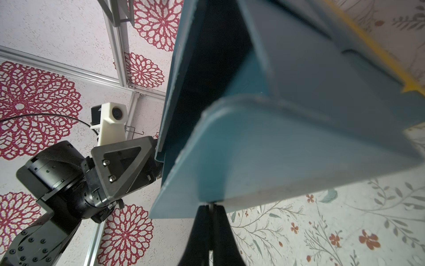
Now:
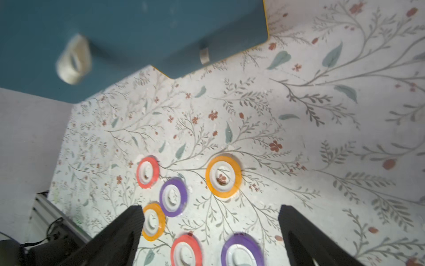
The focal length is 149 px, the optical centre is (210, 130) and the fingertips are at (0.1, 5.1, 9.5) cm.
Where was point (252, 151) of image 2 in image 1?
out of view
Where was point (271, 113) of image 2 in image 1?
out of view
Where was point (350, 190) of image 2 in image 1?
out of view
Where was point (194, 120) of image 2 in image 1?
[333, 240]
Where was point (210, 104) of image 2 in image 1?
[355, 218]
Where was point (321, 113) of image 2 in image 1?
out of view
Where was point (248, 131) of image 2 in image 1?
out of view
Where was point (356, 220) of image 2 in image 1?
out of view
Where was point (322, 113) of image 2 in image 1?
out of view
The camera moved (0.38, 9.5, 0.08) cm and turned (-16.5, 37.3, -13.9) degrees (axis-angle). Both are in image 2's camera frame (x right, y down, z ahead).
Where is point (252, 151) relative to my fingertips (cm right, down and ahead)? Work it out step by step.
Match in image 1: out of view, so can't triangulate
Estimated depth ≈ 20.9 cm
Right of the camera ≈ 5.8 cm
Down from the camera ≈ 2.7 cm
From the fingertips = (right, down, depth) - fingertips = (5.8, 2.7, 20.9) - (0.1, 5.1, 9.5) = (5.7, -2.4, 11.4) cm
Between the fingers? no
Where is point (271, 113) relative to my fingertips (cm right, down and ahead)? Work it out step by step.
Match in image 1: out of view, so can't triangulate
Estimated depth ≈ 20.6 cm
Right of the camera ≈ 8.4 cm
Down from the camera ≈ -2.2 cm
From the fingertips = (right, down, depth) - fingertips = (8.4, -2.2, 20.6) - (0.1, 5.1, 9.5) = (8.3, -7.3, 11.1) cm
Between the fingers? no
